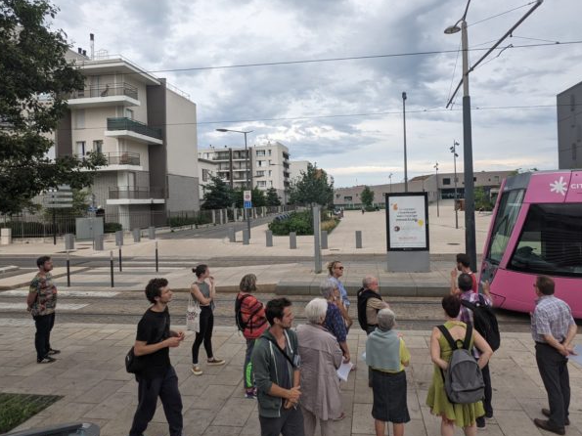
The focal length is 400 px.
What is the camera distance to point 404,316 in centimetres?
866

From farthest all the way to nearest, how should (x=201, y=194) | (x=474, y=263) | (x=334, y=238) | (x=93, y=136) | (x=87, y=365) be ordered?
(x=201, y=194), (x=93, y=136), (x=334, y=238), (x=474, y=263), (x=87, y=365)

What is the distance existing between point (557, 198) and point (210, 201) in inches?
1833

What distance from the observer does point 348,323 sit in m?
5.18

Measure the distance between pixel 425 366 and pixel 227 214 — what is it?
48896 millimetres

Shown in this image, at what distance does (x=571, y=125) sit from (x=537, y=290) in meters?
65.6

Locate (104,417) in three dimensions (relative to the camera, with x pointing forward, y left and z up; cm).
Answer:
(485, 211, -227)

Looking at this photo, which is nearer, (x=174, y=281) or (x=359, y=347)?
(x=359, y=347)

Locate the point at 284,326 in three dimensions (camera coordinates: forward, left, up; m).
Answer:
(3.34, 0.05, -0.88)

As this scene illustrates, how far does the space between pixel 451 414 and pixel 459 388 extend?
0.32m

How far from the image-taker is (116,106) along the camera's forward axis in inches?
1453

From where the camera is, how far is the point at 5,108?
4707 mm

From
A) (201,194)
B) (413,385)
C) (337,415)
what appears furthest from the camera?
(201,194)

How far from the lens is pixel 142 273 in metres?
15.5

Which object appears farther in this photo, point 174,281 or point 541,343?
point 174,281

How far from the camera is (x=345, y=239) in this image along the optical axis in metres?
26.6

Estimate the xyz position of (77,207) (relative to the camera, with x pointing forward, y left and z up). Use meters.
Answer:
(31.03, 15.76, 0.82)

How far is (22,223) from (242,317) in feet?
107

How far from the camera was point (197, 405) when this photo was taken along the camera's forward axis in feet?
16.5

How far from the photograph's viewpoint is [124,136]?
36.8 meters

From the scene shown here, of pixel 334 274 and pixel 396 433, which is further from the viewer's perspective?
pixel 334 274

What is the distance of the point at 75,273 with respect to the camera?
15.9m

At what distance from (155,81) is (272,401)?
42620 millimetres
